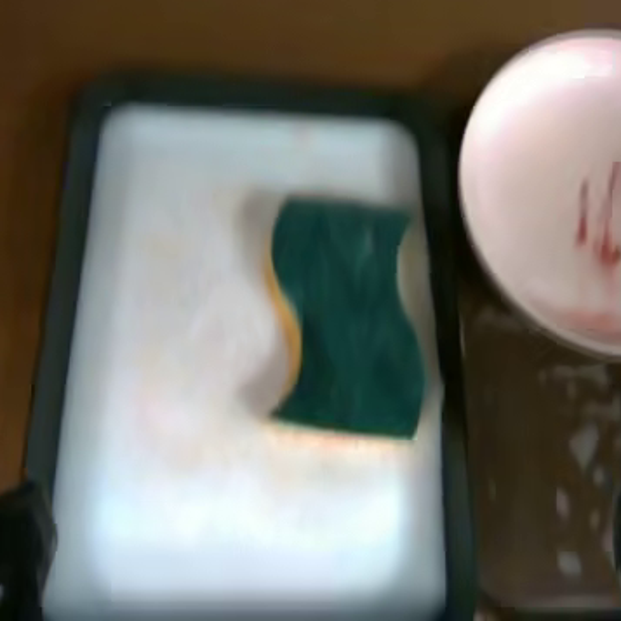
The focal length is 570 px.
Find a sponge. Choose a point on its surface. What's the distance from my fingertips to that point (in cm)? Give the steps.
Where the fingertips would meet: pixel (327, 509), depth ~ 9.5 cm
Sponge: pixel (359, 374), depth ~ 26.2 cm
Ahead = object depth - fingertip depth = 26.2 - 9.5 = 16.7 cm
Right of the fingertips ~ 1.3 cm
Down from the fingertips ~ -0.3 cm
Distance = sqrt(ahead**2 + right**2 + down**2) = sqrt(16.7**2 + 1.3**2 + (-0.3)**2) = 16.8 cm
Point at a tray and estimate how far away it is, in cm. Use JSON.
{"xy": [173, 96], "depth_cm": 31.1}
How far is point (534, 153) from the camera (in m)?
0.337
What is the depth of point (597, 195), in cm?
33.7
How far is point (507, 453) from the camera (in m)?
0.293
